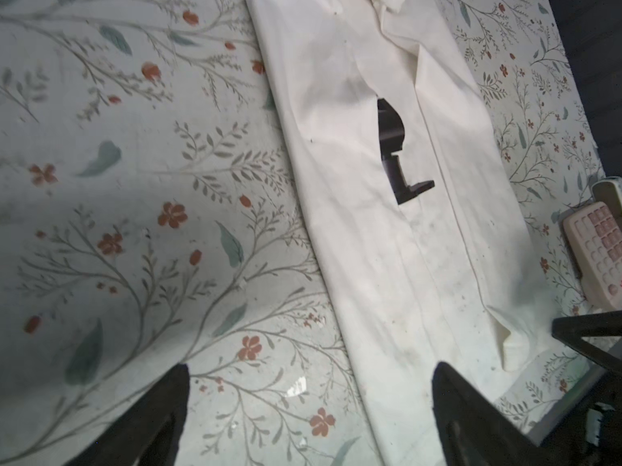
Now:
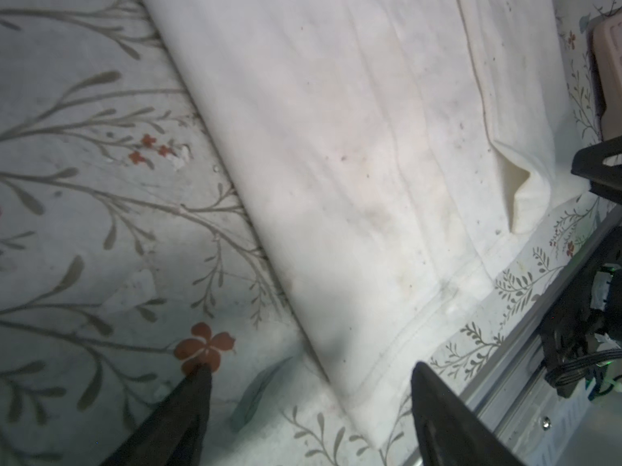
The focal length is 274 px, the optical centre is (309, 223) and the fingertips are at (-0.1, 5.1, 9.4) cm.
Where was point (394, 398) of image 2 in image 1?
out of view
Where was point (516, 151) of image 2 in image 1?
[502, 313]
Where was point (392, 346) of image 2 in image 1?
[419, 440]
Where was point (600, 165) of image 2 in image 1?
[569, 332]
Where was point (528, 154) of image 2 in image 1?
[512, 315]
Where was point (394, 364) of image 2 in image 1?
[420, 453]
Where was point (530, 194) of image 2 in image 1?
[514, 343]
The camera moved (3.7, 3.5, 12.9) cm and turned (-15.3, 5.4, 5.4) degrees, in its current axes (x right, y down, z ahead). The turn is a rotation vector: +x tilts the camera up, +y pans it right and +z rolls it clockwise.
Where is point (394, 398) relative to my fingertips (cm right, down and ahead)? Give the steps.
Same point in image 1: out of view, so can't triangulate
Depth by eye ≈ 13.2 cm
Right of the camera ≈ 4.1 cm
Down from the camera ≈ 7.9 cm
Offset = (right, down, depth) - fingertips = (4.1, 7.9, 13.2) - (-0.1, 5.1, 9.4) = (4.2, 2.8, 3.8) cm
Between the fingers? no
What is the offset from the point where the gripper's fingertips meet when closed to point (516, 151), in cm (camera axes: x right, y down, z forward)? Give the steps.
Same point in image 1: (502, 313)
Lens distortion: small, but non-square pixels can throw off triangulation
Depth by eye ≈ 18.1 cm
Right of the camera ≈ 13.7 cm
Down from the camera ≈ -4.5 cm
Offset = (right, down, depth) - fingertips = (13.7, -4.5, 18.1) - (-0.1, 5.1, 9.4) = (13.8, -9.6, 8.7) cm
Between the fingers? no
